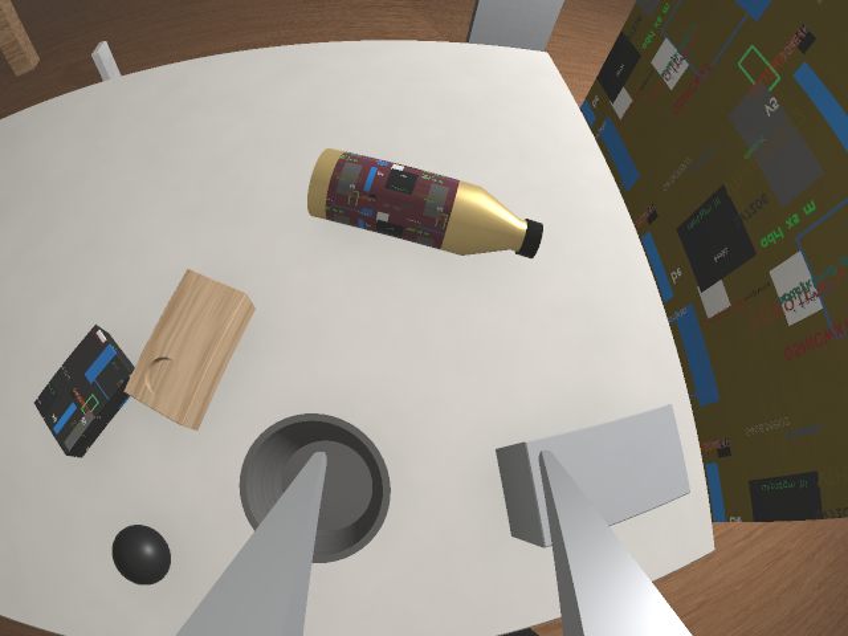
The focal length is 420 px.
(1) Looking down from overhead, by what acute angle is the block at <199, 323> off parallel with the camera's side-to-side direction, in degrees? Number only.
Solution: 71
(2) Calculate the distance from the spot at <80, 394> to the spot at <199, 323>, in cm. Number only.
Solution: 11.5
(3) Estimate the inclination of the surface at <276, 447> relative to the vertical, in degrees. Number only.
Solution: 4
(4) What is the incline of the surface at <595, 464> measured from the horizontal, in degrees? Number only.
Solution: 0
